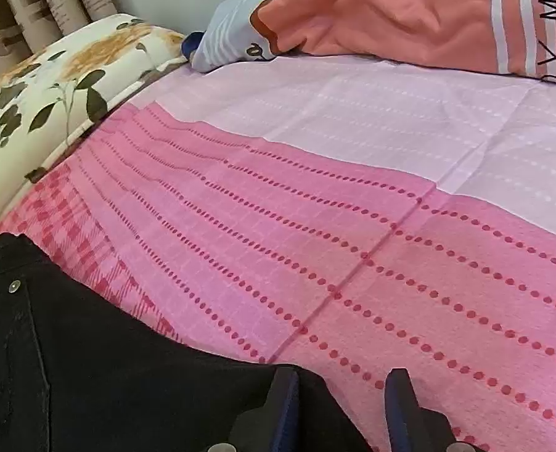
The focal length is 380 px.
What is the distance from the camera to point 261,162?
0.254 m

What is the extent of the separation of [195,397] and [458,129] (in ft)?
0.643

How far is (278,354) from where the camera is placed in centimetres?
14.0

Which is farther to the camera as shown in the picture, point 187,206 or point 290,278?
point 187,206

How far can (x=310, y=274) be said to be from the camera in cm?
16.4

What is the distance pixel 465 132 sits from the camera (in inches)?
7.77

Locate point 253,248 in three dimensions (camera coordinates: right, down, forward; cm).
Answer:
(-1.3, 1.1, 19.2)

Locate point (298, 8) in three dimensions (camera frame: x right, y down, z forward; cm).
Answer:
(1.2, -24.1, 37.1)

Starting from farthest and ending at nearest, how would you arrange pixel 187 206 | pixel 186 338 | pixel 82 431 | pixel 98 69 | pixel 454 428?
pixel 98 69
pixel 187 206
pixel 186 338
pixel 82 431
pixel 454 428

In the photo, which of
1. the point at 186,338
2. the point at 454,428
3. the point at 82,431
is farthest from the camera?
the point at 186,338

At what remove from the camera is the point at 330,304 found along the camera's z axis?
5.81 inches

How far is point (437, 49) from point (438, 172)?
0.154 m

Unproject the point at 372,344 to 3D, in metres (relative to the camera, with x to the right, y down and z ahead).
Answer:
(0.033, 0.042, 0.127)

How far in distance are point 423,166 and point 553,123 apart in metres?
0.091

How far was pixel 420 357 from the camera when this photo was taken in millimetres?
116

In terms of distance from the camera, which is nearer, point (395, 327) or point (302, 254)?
point (395, 327)

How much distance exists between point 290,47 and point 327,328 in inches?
14.60

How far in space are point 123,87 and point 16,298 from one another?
45.1cm

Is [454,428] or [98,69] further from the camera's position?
[98,69]

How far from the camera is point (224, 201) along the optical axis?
0.772 feet

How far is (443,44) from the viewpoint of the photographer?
0.261m

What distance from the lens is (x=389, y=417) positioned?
0.092m

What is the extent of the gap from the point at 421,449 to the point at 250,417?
44mm
